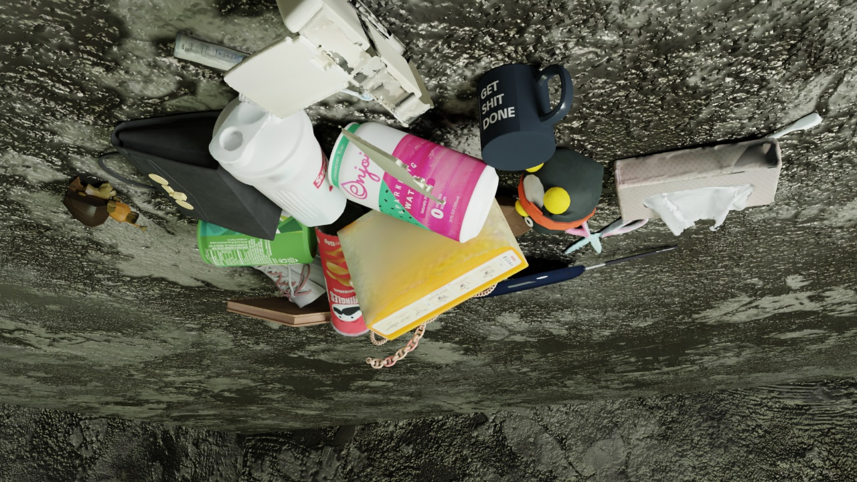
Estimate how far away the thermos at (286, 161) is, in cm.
66.1
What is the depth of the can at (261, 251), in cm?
83.1
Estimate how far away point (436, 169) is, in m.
0.606
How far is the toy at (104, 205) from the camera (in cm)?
77.5
